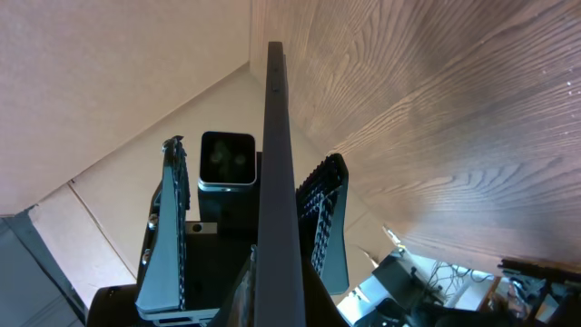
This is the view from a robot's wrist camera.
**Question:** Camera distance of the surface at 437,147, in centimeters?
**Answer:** 49.6 cm.

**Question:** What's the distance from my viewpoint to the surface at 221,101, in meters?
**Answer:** 0.955 m.

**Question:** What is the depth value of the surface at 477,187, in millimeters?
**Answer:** 482 mm.

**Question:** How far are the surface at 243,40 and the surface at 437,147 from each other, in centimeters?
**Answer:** 59.6 cm.

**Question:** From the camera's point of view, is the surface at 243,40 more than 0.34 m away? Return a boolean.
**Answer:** True

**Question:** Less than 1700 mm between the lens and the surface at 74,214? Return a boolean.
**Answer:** True

